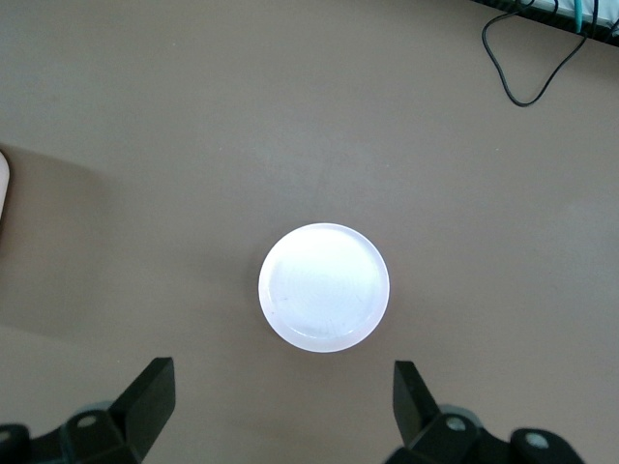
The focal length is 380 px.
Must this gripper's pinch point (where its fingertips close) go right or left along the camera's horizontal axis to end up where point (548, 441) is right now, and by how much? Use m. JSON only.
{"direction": "right", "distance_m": 0.071}

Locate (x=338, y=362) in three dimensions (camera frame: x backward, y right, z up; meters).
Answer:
(-0.554, 0.039, -0.192)

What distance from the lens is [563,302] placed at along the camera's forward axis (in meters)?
0.55

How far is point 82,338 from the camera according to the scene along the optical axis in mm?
553

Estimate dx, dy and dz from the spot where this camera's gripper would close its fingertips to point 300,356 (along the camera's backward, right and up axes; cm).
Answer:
(-39.0, -0.6, -12.2)

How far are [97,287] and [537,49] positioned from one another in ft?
2.38

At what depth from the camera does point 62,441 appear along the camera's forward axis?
0.327 feet

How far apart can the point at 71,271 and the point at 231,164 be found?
286 mm

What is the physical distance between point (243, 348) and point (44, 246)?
1.083 ft

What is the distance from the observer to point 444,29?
1.734 ft

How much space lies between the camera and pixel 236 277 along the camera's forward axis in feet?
1.80

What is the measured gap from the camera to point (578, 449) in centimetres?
56.1

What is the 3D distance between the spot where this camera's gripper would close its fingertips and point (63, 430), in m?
0.08

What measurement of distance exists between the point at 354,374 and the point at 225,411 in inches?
7.90

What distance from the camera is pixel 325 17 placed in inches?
20.78

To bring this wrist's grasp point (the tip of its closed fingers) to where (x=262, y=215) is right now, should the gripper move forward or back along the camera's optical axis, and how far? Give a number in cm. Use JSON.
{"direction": "forward", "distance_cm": 37.9}

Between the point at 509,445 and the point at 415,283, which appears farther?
the point at 415,283

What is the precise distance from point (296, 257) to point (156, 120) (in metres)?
0.28

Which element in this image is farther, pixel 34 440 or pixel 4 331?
pixel 4 331

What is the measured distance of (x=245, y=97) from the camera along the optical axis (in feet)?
1.75

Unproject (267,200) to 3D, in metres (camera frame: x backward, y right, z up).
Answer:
(-0.541, -0.064, 0.048)

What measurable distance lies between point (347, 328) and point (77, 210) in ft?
1.41

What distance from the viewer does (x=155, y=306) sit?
1.806ft

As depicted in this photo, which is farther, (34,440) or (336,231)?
(336,231)

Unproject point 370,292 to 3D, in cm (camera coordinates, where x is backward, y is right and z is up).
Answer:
(-54.0, 8.5, -8.5)
